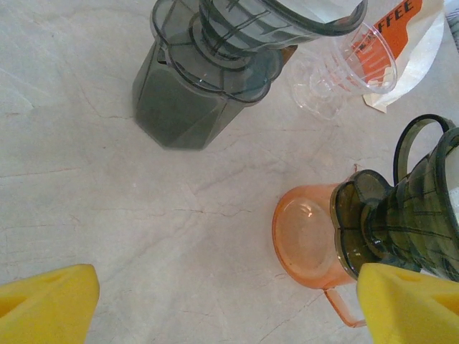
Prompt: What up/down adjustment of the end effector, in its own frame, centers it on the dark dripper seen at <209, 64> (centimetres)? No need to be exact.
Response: up: 6

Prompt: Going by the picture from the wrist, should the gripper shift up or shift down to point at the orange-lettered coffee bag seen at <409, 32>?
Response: up

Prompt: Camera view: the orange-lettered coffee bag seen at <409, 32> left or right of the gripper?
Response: right

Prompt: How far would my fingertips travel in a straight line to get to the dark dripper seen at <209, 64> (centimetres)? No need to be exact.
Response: 14

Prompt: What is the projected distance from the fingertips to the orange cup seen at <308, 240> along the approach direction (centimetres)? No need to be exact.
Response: 15

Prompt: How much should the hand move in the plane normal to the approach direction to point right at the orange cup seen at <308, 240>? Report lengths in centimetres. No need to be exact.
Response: right: 8 / down: 11

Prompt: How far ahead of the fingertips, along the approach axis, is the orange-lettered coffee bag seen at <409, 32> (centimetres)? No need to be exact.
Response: 36

